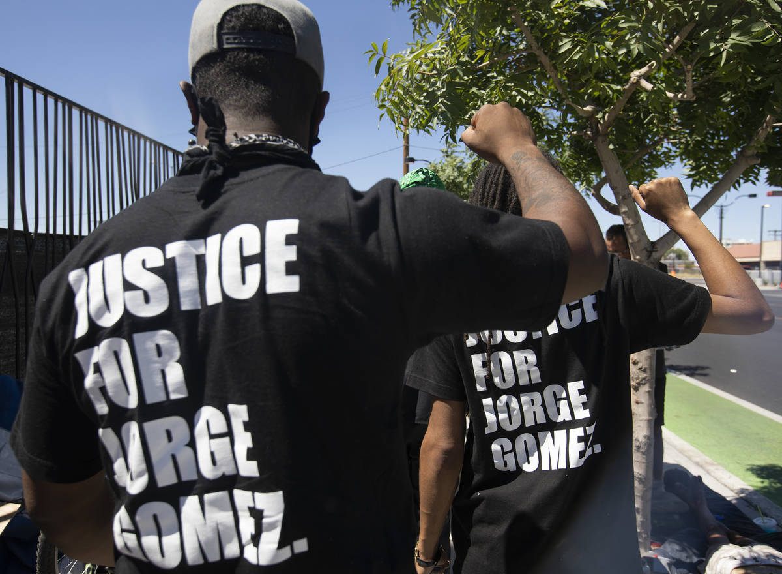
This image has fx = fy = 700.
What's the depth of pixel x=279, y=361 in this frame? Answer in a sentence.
The distance between the camera and pixel x=279, y=361 comes out to 35.3 inches.
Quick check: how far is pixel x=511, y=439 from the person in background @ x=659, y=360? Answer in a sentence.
A string stretched from pixel x=511, y=439 to the person in background @ x=659, y=360 would measure 90.0 inches.
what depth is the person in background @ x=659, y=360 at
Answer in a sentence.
The camera sees the person in background @ x=659, y=360 at a depth of 136.4 inches.
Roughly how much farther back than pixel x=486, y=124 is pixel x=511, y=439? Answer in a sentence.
Depth-wise, pixel x=511, y=439 exceeds pixel x=486, y=124 by 13.6 inches.
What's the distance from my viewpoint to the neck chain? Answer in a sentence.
From where the picture was taken, the neck chain is about 38.4 inches away.
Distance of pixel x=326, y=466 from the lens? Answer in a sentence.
The estimated depth of pixel x=326, y=466 from the camera is 36.2 inches.
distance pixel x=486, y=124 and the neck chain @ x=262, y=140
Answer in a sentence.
Pixel x=486, y=124 and the neck chain @ x=262, y=140 are 13.9 inches apart.
